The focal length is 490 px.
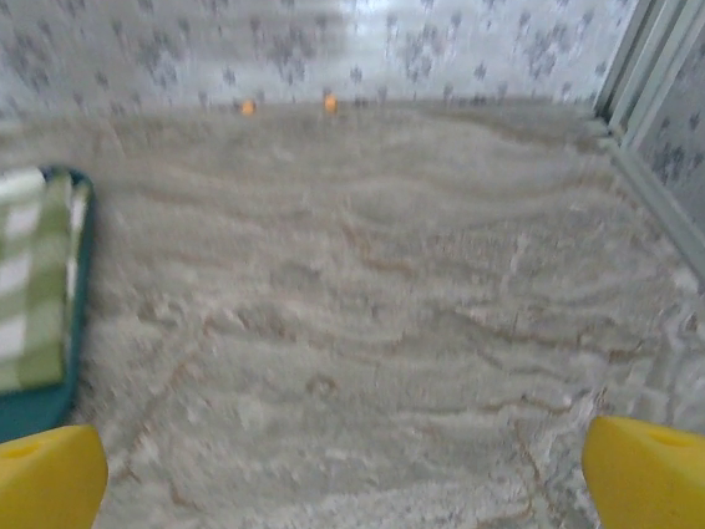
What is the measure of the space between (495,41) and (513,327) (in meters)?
0.286

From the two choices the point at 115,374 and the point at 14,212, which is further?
the point at 14,212

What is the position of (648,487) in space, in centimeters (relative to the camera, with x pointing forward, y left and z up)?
(7.5, -4.5, -3.4)

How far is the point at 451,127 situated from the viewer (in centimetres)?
41.5

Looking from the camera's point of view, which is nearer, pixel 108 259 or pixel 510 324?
pixel 510 324

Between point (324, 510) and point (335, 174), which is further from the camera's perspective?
point (335, 174)

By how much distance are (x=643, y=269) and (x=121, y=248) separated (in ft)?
1.094

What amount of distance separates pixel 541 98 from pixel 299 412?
1.269 ft

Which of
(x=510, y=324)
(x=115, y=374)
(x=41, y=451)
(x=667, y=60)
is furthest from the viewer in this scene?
(x=667, y=60)

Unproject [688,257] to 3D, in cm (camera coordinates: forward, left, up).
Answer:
(32.5, -22.2, 0.5)

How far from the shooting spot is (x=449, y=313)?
0.282m

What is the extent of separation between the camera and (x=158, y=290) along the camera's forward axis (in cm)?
28.9

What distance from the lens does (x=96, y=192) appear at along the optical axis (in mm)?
349

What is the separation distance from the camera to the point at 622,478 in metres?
0.082

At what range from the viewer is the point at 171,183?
1.173ft

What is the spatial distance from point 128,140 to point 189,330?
211 mm

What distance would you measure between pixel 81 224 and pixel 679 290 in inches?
14.53

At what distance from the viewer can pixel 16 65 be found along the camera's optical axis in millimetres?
415

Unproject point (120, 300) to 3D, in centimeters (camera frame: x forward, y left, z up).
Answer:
(28.3, 13.8, -2.1)

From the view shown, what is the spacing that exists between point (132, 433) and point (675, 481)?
226 millimetres

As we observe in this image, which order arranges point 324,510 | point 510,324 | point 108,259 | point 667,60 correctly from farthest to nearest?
point 667,60 → point 108,259 → point 510,324 → point 324,510

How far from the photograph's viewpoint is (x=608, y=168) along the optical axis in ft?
1.245

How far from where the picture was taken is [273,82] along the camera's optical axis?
44.7 cm
